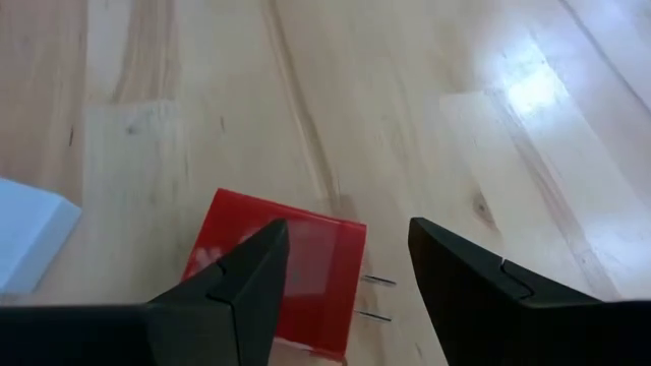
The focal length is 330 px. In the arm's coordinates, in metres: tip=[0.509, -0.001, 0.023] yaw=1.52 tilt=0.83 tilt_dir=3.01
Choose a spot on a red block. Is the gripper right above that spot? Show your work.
Red block: pixel (317, 280)
Where the gripper would land: (353, 242)
Error right in the picture ≈ -0.012 m
Error up in the picture ≈ -0.013 m
Picture right, in the arm's axes = (cos(yaw), sin(yaw)) = (cos(1.52), sin(1.52)) = (0.051, 0.999)
Picture up, in the arm's axes = (-sin(yaw), cos(yaw)) = (-0.999, 0.051)
Move = error right × picture right + error up × picture up = -0.012 × (0.051, 0.999) + (-0.013) × (-0.999, 0.051) = (0.012, -0.013) m
New position = tip + move = (0.509, -0.001) + (0.012, -0.013) = (0.521, -0.014) m
Length of the move = √(0.012² + (-0.013)²) = 0.018 m
Lined up (within 0.02 m)? 0.018 < 0.02, so yes
